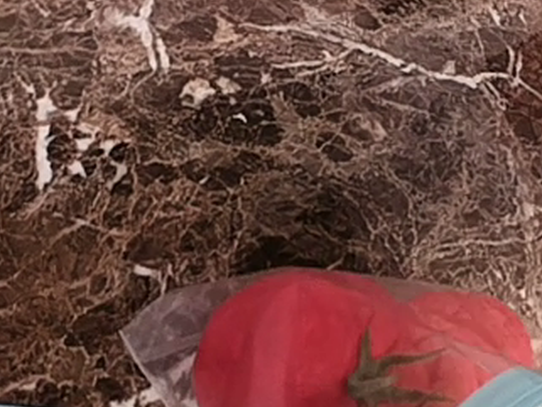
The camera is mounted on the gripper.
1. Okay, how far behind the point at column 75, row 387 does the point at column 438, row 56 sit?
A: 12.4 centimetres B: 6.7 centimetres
A
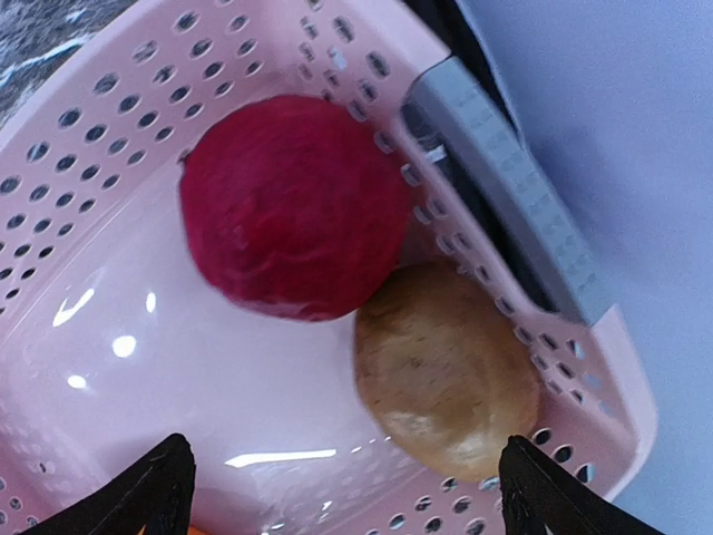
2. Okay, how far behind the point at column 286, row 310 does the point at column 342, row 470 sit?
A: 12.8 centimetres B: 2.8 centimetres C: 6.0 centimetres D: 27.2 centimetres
C
